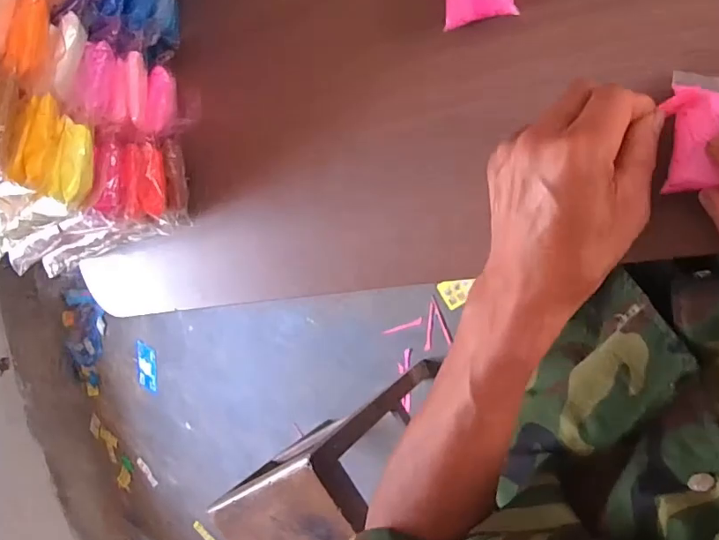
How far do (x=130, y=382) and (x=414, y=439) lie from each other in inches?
70.47

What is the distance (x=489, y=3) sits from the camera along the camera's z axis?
0.301 m

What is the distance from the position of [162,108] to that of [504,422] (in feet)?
1.255

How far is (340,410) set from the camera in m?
1.323

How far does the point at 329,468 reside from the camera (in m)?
0.800

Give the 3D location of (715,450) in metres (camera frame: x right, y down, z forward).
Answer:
(0.188, 0.101, 0.236)

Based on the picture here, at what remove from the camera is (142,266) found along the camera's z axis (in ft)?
1.868

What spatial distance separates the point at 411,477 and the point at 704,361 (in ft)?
0.719

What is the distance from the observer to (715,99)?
0.242 m

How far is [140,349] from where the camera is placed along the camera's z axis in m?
1.745

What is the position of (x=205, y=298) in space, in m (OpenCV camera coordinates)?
(-0.156, 0.026, 0.522)

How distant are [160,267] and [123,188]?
0.156 meters

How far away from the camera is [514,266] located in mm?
269

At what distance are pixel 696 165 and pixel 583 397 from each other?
20.5 cm

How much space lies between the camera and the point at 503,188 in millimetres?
268

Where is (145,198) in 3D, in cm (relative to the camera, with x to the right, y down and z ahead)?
(-18.3, -5.8, 42.6)

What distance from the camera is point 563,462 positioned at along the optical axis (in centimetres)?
34.9

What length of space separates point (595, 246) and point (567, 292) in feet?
0.088
